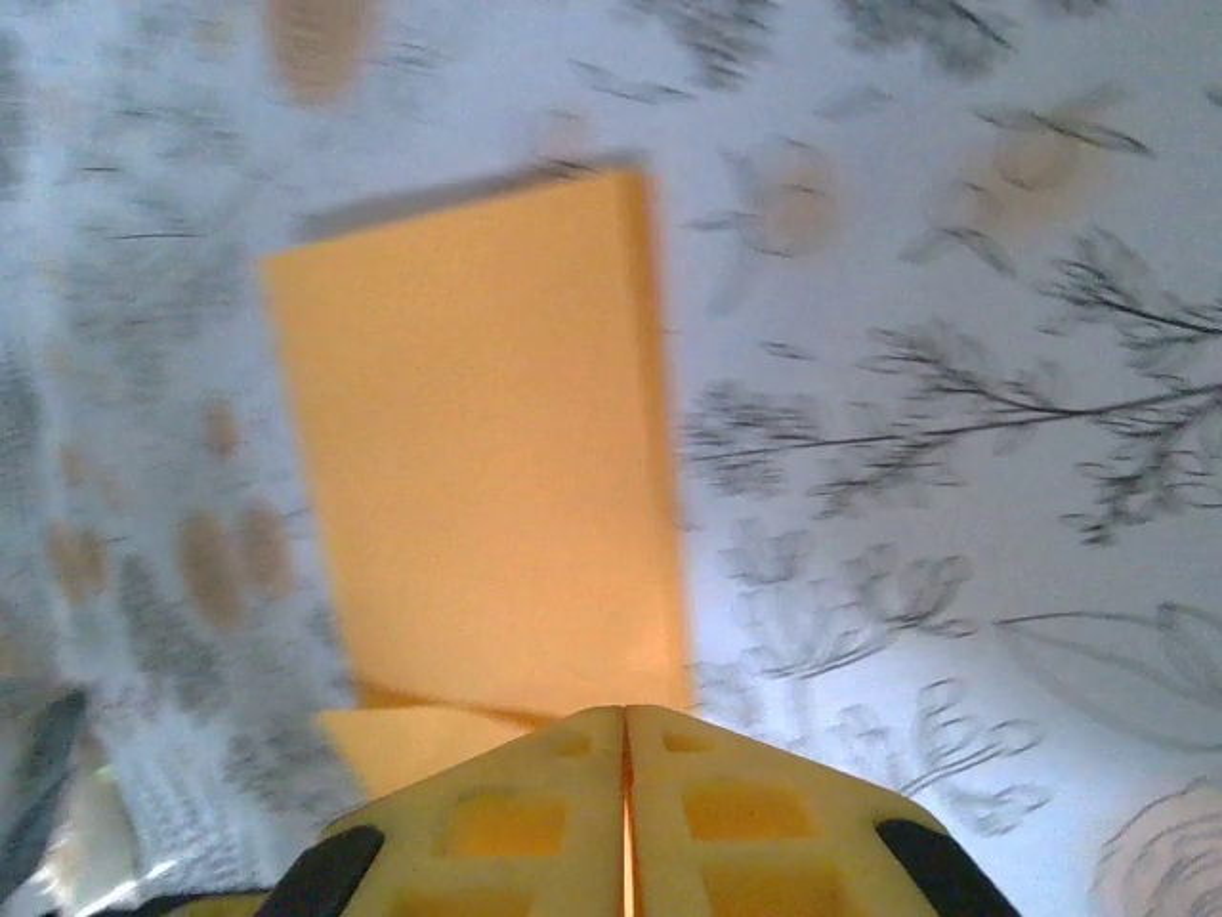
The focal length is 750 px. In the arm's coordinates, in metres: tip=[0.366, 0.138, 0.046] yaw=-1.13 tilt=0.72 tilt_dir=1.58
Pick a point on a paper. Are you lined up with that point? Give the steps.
Paper: at (472, 363)
Going straight down, the gripper lands at: (749, 655)
Gap right in the picture ≈ -0.059 m
Gap up in the picture ≈ 0.046 m
Picture right, in the arm's axes = (cos(yaw), sin(yaw)) = (cos(-1.13), sin(-1.13)) = (0.427, -0.904)
Picture up, in the arm's axes = (-sin(yaw), cos(yaw)) = (0.904, 0.427)
Move = gap right × picture right + gap up × picture up = -0.059 × (0.427, -0.904) + 0.046 × (0.904, 0.427) = (0.016, 0.073) m
New position = tip + move = (0.366, 0.138) + (0.016, 0.073) = (0.382, 0.211) m
Length of the move = √(0.016² + 0.073²) = 0.075 m
Lined up (within 0.02 m)? 0.075 ≥ 0.02, so no
